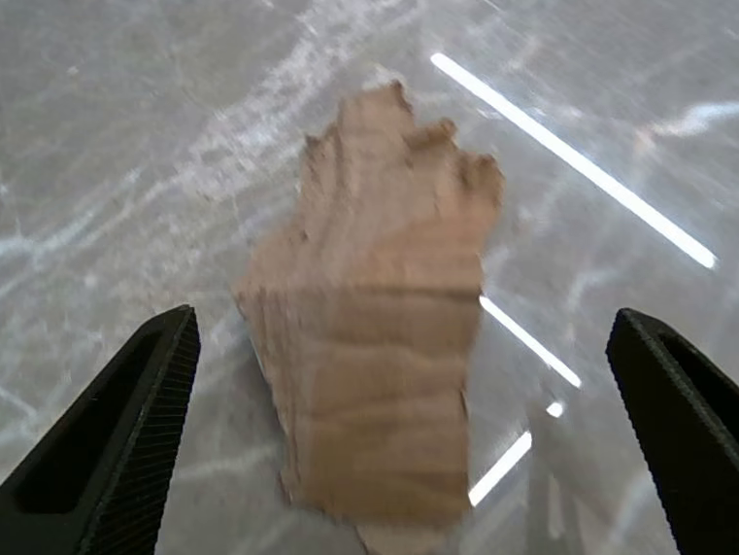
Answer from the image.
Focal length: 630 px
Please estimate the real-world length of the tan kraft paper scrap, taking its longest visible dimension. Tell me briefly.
The longest visible dimension of the tan kraft paper scrap is 0.114 m.
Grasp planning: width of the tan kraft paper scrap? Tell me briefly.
The span of the tan kraft paper scrap from edge to edge is 0.052 m.
